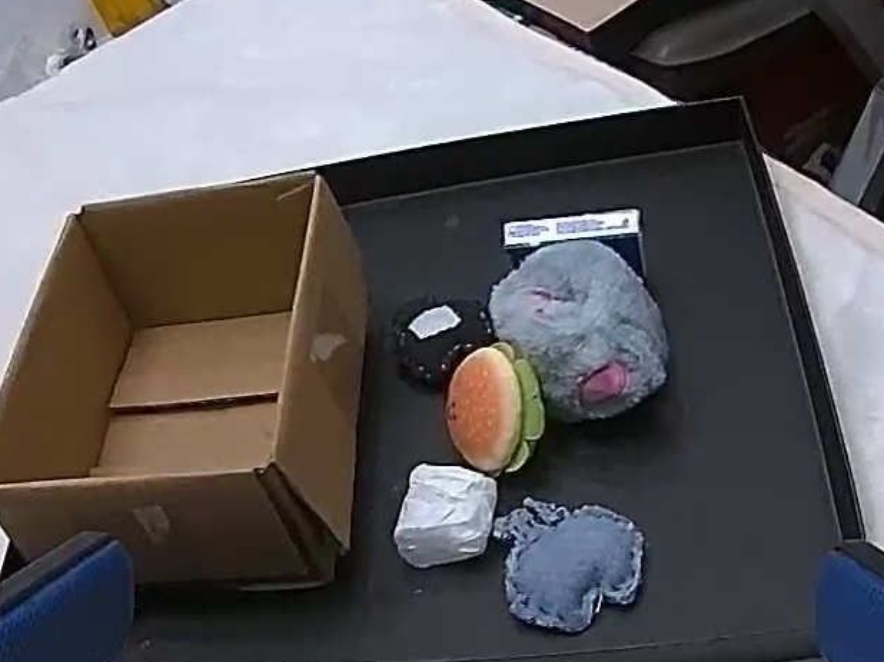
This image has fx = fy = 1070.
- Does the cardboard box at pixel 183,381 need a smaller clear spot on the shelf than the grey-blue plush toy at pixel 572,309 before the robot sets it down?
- No
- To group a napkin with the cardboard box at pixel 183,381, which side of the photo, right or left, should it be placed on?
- Left
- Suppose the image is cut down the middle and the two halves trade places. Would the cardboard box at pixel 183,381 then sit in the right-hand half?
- Yes
